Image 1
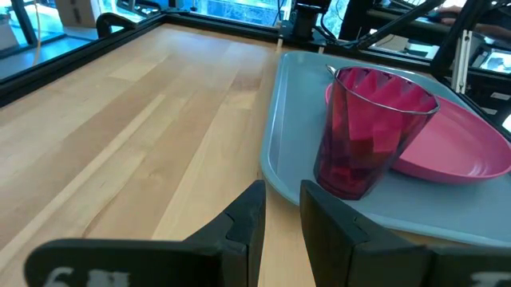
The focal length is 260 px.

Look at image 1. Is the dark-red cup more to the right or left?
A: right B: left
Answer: A
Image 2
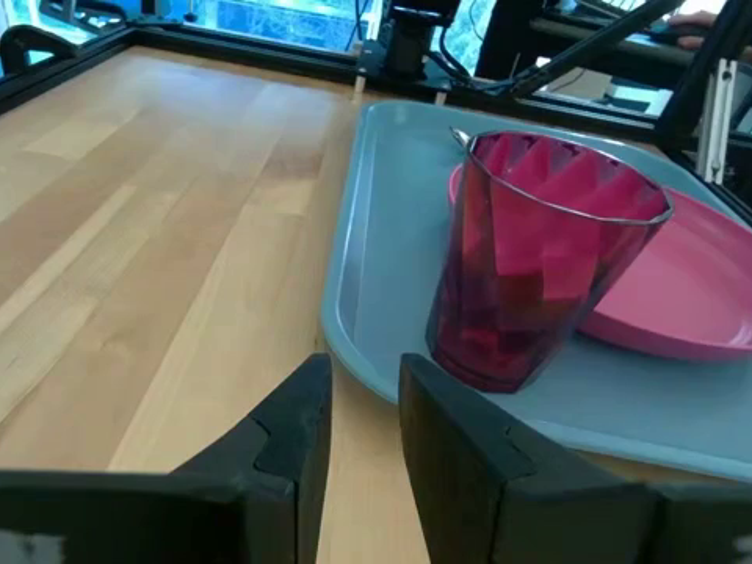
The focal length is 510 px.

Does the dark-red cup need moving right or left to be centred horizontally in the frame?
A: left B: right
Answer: A
